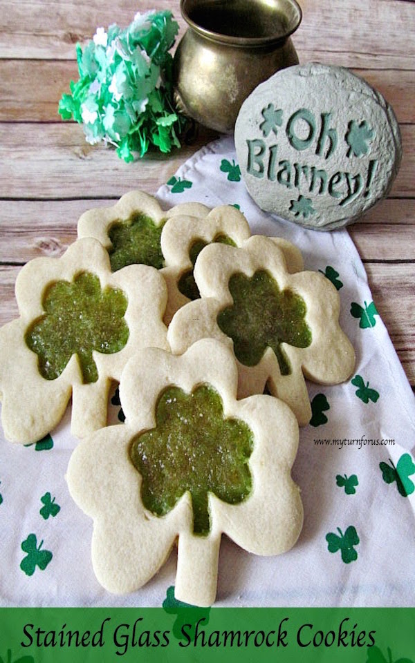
1. The cookie stem near <197, 568>, length end to end (millimetres)? Digits only.
24
2. How wide must the gripper open to fit around the green crackled sugar glaze near <192, 455> (millimetres)? Digits only.
44
3. Measure the straight-line distance from the shamrock-shaped cookie cutout near <187, 473> to the green crackled sugar glaze near <192, 455>. (Unit: millimetres) Digits only.
7
4. To pick up the cookie stem near <197, 568>, how wide is it across (millimetres)? Digits only.
14
5. Please work out how wide the shamrock-shaped cookie cutout near <187, 473> is. (Unit: millimetres) Digits only.
81
6. Need depth of the shamrock-shaped cookie cutout near <187, 473> from the camera. (Unit: millimetres) Digits only.
352
7. Let me know whether the round stone plaque near <317, 145> exceeds 30 millimetres in width. (Y/N)
Y
